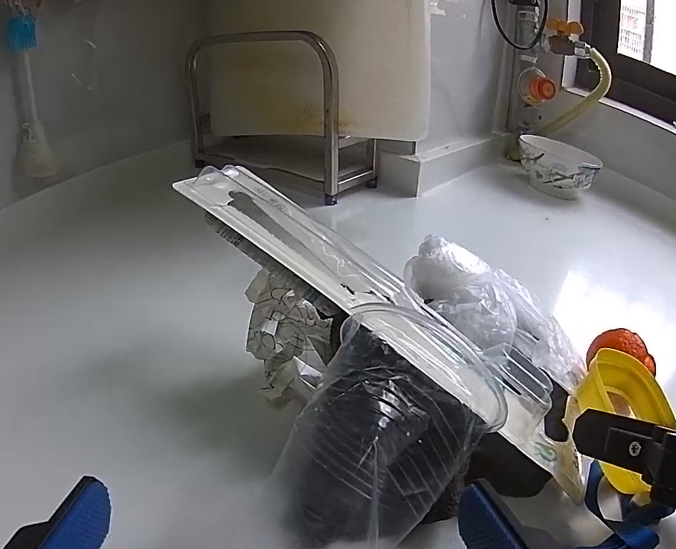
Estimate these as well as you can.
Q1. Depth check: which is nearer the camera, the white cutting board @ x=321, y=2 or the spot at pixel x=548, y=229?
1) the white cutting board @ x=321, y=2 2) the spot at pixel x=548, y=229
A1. 1

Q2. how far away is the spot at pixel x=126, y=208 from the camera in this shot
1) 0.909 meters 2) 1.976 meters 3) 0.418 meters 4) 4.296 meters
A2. 3

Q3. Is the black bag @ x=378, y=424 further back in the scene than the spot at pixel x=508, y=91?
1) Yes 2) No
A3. 2

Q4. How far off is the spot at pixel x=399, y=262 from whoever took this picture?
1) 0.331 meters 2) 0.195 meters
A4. 1

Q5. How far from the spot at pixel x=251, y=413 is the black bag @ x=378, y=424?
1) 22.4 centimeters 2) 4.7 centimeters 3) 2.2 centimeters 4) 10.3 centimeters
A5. 4

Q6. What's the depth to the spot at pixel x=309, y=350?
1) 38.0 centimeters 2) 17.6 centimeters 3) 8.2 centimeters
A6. 2

